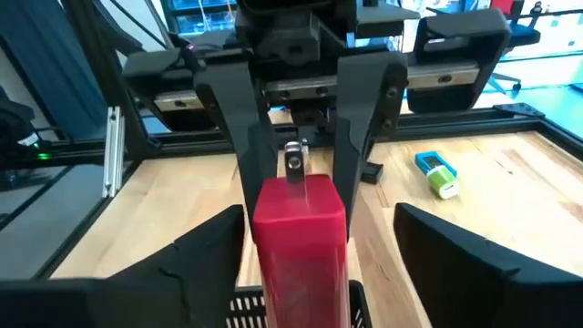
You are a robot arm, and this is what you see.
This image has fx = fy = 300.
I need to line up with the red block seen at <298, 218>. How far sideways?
My estimate is 1.0 centimetres to the left.
